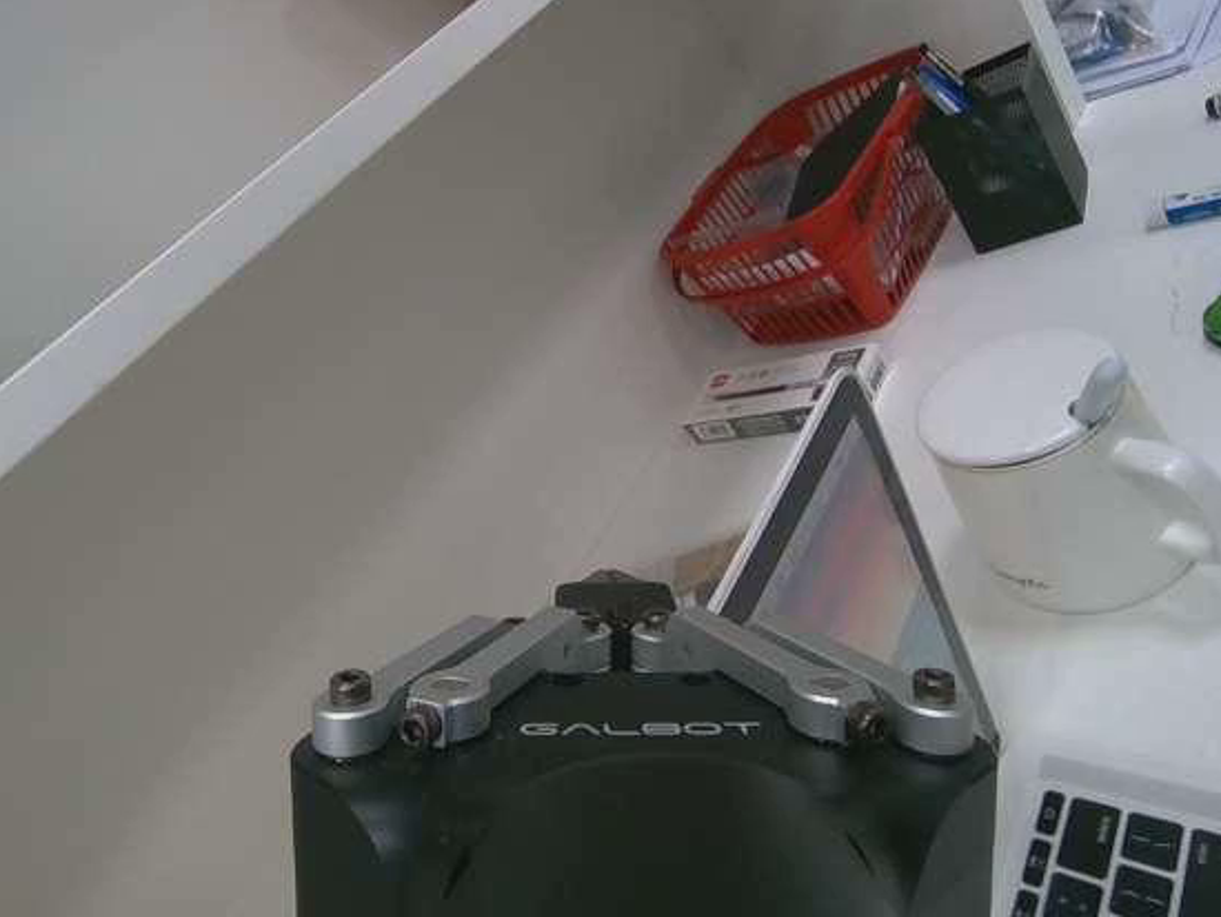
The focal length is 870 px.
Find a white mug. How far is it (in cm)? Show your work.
Location: (1084, 507)
Endpoints: (1010, 338), (1144, 599)
Apparent size = sqrt((1144 - 1010)^2 + (599 - 338)^2) = 293 px
True size ≈ 12.0 cm
Distance from the camera = focal length * true size / apparent size = 870 * 12.0 / 293 = 35.6 cm
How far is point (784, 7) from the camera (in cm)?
73.0
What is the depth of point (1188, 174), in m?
0.547
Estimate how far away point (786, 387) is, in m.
0.605
